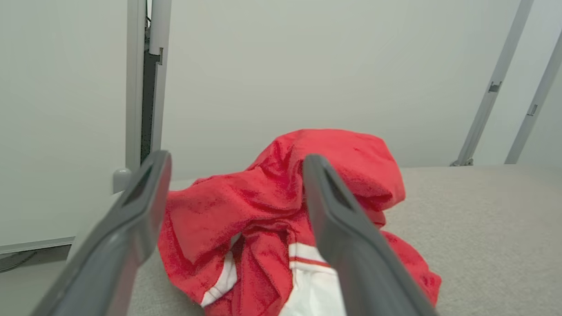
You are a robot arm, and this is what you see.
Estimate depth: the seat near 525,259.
17.1 inches
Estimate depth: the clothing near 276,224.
10.2 inches
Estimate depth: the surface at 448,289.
13.8 inches
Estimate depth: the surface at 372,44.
34.9 inches
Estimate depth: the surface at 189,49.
26.0 inches
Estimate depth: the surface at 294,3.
28.8 inches
